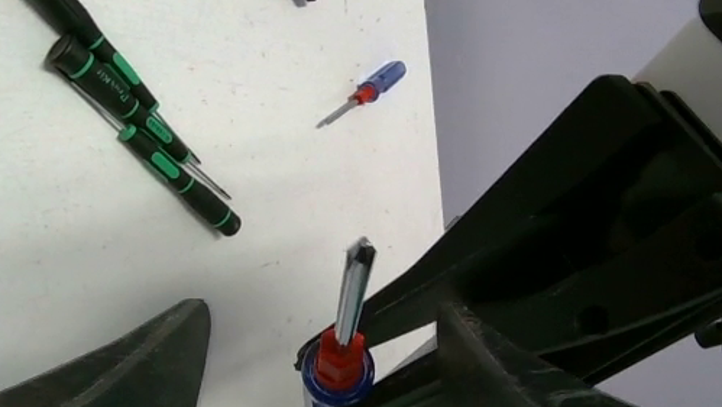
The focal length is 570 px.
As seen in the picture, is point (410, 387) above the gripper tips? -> No.
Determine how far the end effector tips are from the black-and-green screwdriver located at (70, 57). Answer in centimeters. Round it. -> About 22cm.
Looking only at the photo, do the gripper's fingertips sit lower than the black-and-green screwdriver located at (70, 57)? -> Yes.
